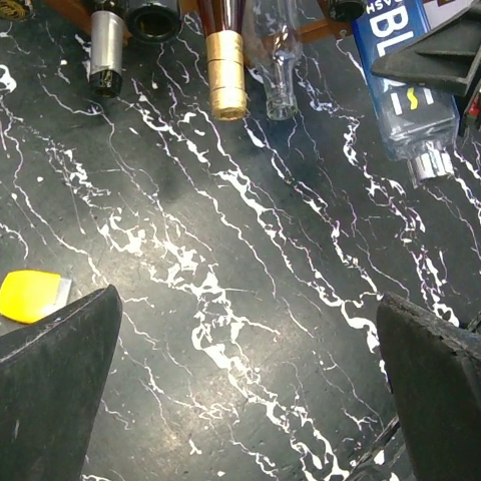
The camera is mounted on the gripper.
Operator: Figure out whether the corked wine bottle at 225,80 lies left or right of the hand. Use a full sentence.
Robot: In the photo, the corked wine bottle at 225,80 is found to the left of the gripper.
Operator: Relative to the TCP, is the blue container at 417,114 off to the right? Return a boolean.
Robot: true
Operator: How far ahead along the tool axis is the corked wine bottle at 225,80 from the TCP? (in inches) A rough figure will do. Use a full sentence.
Robot: In the gripper's forward direction, the gap from the tips to the corked wine bottle at 225,80 measures 9 inches.
Operator: Along the gripper's axis, how far is the blue container at 417,114 ahead of the jaws? (in inches) A rough figure will do. Use a full sentence.
Robot: The blue container at 417,114 lies ahead of the gripper tips, along the gripper axis, by 9 inches.
